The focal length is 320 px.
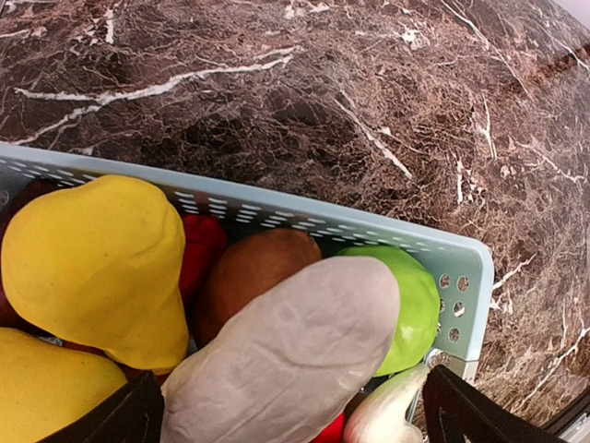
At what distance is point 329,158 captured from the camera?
0.221m

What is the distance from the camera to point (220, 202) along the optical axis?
5.14 inches

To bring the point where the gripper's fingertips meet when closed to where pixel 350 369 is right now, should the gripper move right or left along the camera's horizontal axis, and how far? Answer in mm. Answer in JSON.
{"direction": "right", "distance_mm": 19}

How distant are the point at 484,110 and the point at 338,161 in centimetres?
18.0

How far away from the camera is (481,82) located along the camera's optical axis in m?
0.265

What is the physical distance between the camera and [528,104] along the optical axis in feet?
0.928

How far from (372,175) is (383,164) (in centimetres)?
1.4

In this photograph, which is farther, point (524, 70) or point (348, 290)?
point (524, 70)

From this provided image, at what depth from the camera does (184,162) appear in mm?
199

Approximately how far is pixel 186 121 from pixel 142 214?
0.129 m

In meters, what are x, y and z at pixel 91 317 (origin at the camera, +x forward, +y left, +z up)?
(0.085, 0.063, -0.030)

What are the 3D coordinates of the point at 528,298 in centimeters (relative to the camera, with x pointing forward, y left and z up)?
(26.0, -25.5, -8.0)

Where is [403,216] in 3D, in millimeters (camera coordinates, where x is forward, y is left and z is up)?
(230, -88, 5)

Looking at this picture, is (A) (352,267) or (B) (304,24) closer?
(A) (352,267)

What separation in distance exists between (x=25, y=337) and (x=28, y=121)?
0.549 feet

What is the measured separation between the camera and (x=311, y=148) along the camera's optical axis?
0.716 feet

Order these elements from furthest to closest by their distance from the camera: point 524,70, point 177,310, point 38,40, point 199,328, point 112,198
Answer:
point 524,70, point 38,40, point 199,328, point 177,310, point 112,198

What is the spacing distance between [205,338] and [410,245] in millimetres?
114

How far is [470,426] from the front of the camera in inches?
2.40

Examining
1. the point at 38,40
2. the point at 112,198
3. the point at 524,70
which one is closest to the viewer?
the point at 112,198

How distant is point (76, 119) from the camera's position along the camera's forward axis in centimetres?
18.4

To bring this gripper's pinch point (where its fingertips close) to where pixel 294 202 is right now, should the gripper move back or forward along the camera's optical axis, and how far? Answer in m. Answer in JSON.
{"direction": "forward", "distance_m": 0.034}

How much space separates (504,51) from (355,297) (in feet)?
1.252

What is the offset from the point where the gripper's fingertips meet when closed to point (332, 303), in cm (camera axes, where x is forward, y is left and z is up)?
(1.0, -1.3, 2.7)

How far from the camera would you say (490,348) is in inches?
9.63

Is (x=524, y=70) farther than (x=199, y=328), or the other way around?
(x=524, y=70)

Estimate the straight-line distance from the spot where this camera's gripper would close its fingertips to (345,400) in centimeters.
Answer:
1.9
